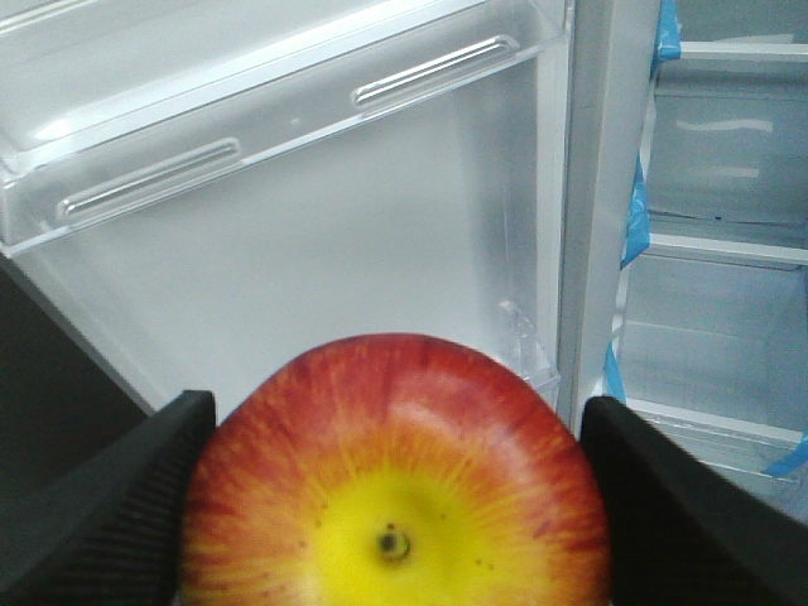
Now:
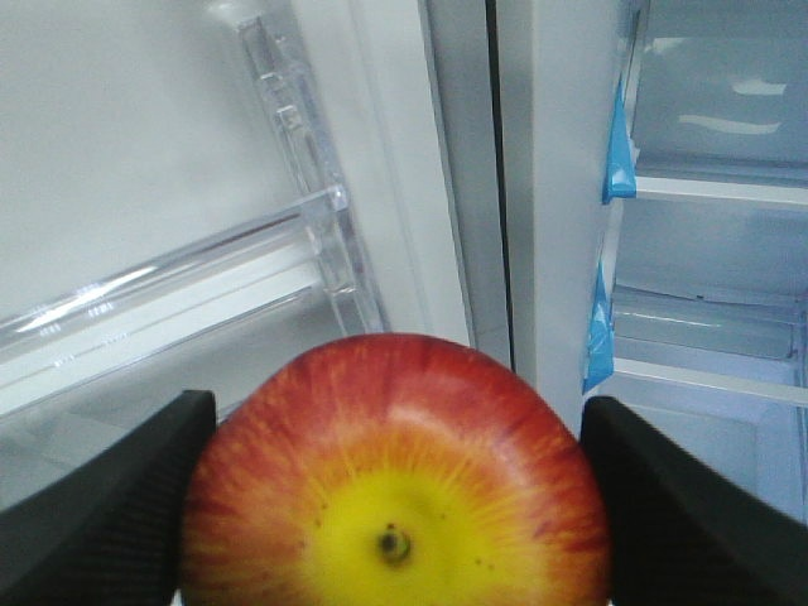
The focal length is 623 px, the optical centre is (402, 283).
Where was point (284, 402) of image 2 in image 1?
on the gripper
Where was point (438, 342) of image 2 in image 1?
on the gripper
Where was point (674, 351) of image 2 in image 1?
[694, 267]
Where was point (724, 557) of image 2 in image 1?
on the gripper
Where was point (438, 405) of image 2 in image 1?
moved
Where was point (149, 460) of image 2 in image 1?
on the gripper
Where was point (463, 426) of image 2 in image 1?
moved
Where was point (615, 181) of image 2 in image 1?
[663, 46]
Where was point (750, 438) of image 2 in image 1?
[762, 352]
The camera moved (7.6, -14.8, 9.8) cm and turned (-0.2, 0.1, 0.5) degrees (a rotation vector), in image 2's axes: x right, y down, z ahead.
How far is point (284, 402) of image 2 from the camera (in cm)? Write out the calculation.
In image 1: it moves with the camera, so can't triangulate
Depth ≈ 9.8 cm
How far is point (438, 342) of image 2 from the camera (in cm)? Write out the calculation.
In image 1: it moves with the camera, so can't triangulate
Depth ≈ 10.8 cm
